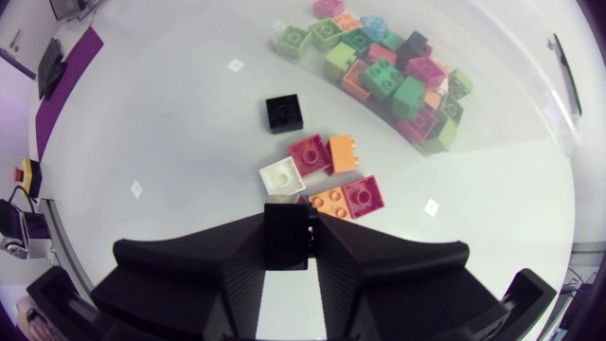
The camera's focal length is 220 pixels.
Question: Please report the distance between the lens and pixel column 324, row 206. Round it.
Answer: 7 inches

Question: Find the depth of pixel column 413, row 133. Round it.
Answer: 8 inches

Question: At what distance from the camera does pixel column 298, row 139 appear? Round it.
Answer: 9 inches

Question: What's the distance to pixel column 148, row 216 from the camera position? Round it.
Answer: 8 inches

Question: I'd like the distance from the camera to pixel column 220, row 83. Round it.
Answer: 9 inches

